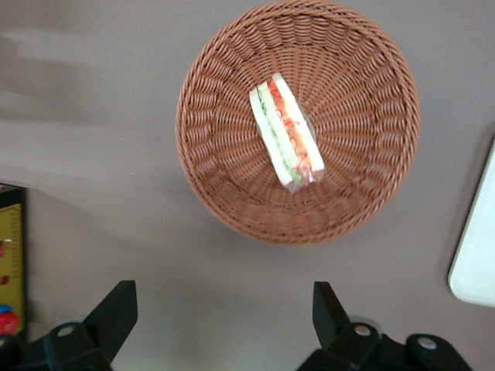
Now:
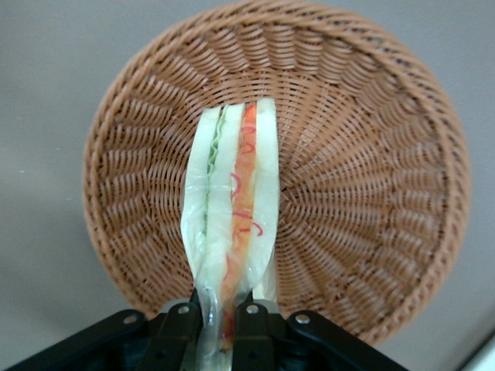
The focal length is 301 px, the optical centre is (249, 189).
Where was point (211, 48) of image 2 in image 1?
[230, 48]
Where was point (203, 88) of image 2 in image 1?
[231, 76]
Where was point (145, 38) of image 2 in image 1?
[185, 60]
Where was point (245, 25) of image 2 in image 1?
[246, 27]
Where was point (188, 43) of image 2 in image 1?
[218, 49]
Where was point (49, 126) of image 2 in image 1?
[141, 137]
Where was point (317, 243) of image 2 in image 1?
[335, 150]
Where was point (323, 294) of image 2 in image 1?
[351, 183]
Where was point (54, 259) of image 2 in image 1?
[165, 227]
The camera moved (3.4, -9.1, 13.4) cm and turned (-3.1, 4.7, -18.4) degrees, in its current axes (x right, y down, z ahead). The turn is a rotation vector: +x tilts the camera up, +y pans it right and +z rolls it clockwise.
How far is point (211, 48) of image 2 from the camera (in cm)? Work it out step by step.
In image 1: (230, 48)
Lens distortion: small
Without the rotation = (230, 48) rotated by (3.1, -4.7, 18.4) degrees = (254, 25)
Shift in x = 254 - 211 = 43 px
Pixels from centre = 254 - 249 = 5 px
Depth = (focal length * move right - pixels from centre * move ahead) / shift = (301 * 3.4 - 5 * 13.4) / 43 = (1023.4 - 67) / 43 = 956.4 / 43 = 22.2 cm
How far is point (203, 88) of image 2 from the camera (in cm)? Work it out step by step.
In image 1: (231, 76)
Lens distortion: small
Without the rotation = (231, 76) rotated by (3.1, -4.7, 18.4) degrees = (246, 53)
Shift in x = 246 - 203 = 43 px
Pixels from centre = 246 - 249 = -3 px
Depth = (focal length * move right - pixels from centre * move ahead) / shift = (301 * 3.4 - (-3) * 13.4) / 43 = (1023.4 - (-40.2)) / 43 = 1063.6 / 43 = 24.7 cm
